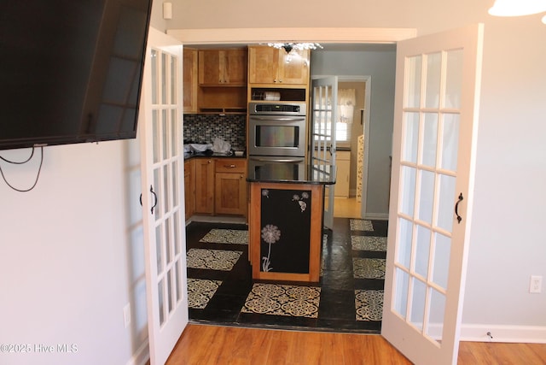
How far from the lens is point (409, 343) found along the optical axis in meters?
2.74

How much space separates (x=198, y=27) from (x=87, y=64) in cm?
166

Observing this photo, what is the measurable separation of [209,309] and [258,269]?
0.71 metres

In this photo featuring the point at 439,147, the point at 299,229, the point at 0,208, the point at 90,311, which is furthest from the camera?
the point at 299,229

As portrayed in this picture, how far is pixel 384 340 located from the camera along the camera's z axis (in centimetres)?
297

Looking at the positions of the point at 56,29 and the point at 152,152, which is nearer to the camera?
the point at 56,29

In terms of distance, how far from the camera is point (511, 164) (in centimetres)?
285

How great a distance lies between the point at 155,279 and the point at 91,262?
439 mm

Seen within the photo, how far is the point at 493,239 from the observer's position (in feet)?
9.58

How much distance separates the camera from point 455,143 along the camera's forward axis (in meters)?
2.51

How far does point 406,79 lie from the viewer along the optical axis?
2684 mm

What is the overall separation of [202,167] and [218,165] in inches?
8.5

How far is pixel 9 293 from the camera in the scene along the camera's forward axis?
1502 millimetres

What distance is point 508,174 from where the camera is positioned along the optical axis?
113 inches

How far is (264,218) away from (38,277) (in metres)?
2.36

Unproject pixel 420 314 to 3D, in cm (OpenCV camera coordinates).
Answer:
(95, 85, 284)

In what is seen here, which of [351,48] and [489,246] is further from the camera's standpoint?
[351,48]

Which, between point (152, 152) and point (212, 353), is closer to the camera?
point (152, 152)

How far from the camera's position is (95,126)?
152cm

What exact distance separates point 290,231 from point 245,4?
190 cm

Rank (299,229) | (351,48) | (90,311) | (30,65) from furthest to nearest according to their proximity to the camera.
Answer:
(351,48) > (299,229) > (90,311) > (30,65)

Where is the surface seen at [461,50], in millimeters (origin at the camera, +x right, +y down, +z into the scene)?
(981, -686, 2293)

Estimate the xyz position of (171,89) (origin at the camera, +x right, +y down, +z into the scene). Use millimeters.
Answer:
(-612, -558, 2650)
